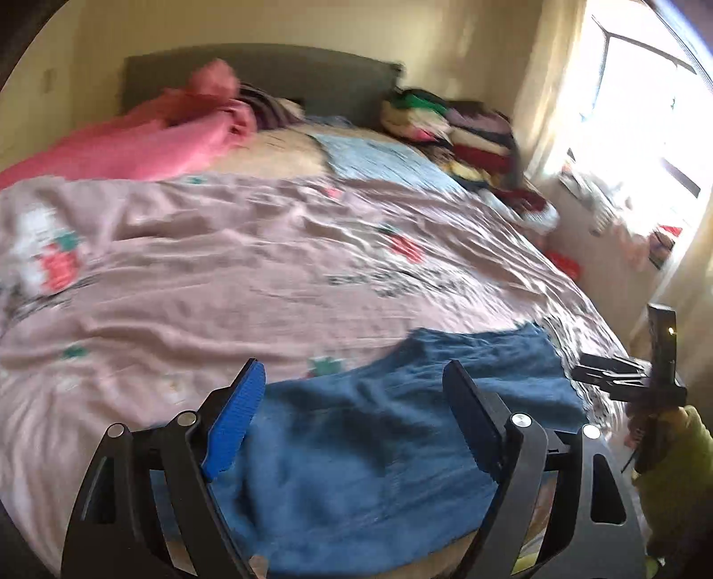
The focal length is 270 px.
> Farther one, pixel [206, 424] or pixel [199, 254]?
I think pixel [199, 254].
> What's the depth to pixel [317, 486]? No need to be exact.
16 centimeters from the camera.
> Depth estimate for pixel [308, 60], please. No need to be exact.
136 centimeters or so.
> How far would I have to move to get from pixel [308, 60] to pixel [306, 159] in a straight line? No need to be exact.
Somewhere around 130 centimeters.
> What is the Euclidean distance between pixel [418, 105] and pixel [171, 182]? No need to be exact.
roughly 166 centimeters
> the depth at pixel [171, 182]? No need to be exact.
Looks like 42 centimeters.
> how far away is pixel [306, 159] from the camera in this shot
No need to be exact.
It's 82 centimeters away.
